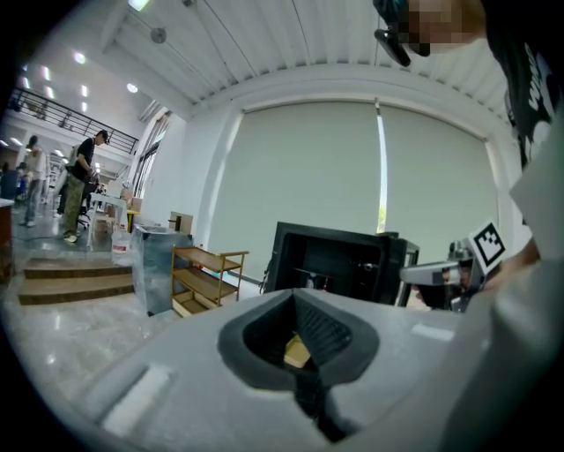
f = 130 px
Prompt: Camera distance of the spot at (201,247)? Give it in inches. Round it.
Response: I'd say 51in.

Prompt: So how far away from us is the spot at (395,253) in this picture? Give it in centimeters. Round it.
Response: I'd say 29cm.

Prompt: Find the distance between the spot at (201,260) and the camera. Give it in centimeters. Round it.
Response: 90cm.

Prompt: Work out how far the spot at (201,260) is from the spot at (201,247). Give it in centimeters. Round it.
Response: Somewhere around 49cm.

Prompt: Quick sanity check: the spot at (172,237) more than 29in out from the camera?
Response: Yep

